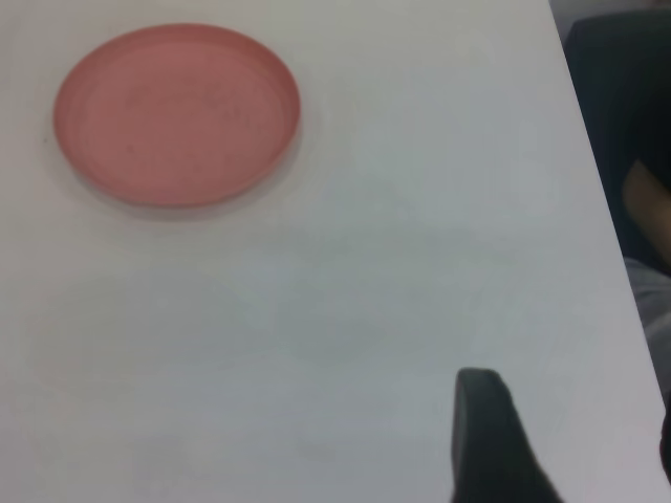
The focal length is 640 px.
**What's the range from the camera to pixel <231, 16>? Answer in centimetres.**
Roughly 62.5 cm.

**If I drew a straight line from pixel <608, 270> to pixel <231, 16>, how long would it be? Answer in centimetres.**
Roughly 41.7 cm.

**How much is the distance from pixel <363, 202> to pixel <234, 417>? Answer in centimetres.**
Roughly 20.1 cm.

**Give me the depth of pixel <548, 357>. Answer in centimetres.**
Roughly 45.9 cm.

